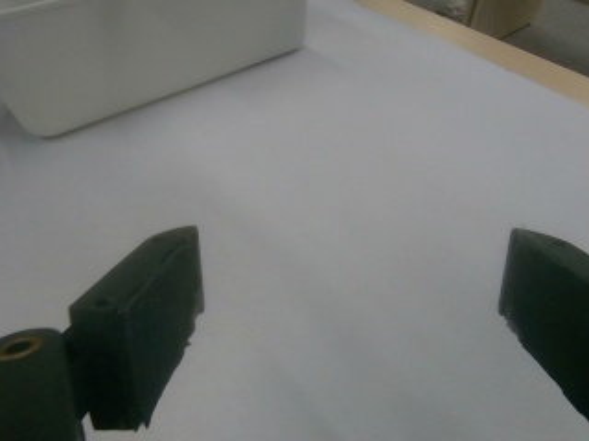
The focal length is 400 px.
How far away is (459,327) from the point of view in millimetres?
208

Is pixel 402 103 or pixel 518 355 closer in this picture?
pixel 518 355

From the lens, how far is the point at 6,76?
0.280 meters

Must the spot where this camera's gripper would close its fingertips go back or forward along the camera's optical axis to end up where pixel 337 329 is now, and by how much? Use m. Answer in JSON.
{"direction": "forward", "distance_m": 0.099}

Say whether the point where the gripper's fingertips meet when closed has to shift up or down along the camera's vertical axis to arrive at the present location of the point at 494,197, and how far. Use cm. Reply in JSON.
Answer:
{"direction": "up", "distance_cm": 2.2}

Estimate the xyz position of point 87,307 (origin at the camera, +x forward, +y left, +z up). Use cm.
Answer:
(6.6, 3.3, -1.4)

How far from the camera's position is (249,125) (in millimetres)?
326

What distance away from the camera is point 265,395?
0.190 metres

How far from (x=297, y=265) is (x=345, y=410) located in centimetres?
8.4

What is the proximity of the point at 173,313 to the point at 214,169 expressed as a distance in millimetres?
220

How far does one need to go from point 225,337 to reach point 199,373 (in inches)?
0.85

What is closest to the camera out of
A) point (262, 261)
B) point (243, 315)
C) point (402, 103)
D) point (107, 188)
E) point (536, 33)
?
point (243, 315)

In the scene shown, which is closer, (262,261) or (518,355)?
(518,355)

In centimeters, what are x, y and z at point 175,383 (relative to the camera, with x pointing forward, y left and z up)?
(19.6, 5.7, -7.9)

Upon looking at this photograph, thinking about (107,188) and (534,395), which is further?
(107,188)

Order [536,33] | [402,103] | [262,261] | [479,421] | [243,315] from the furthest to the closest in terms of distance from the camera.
1. [536,33]
2. [402,103]
3. [262,261]
4. [243,315]
5. [479,421]

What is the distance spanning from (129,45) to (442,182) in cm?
25.4

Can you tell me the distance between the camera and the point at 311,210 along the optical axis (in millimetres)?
266

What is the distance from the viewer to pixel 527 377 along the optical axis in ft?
0.622

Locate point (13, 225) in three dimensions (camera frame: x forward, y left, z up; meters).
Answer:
(0.264, 0.179, -0.003)

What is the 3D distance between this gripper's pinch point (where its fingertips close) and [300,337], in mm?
112

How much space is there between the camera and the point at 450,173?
285 millimetres

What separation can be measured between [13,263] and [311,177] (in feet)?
0.628

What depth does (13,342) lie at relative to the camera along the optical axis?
6.5 centimetres

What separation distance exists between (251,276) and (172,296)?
152mm

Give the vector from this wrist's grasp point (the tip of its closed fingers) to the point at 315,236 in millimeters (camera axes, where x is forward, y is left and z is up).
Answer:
(140, 1, -3)

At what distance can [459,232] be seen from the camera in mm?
250
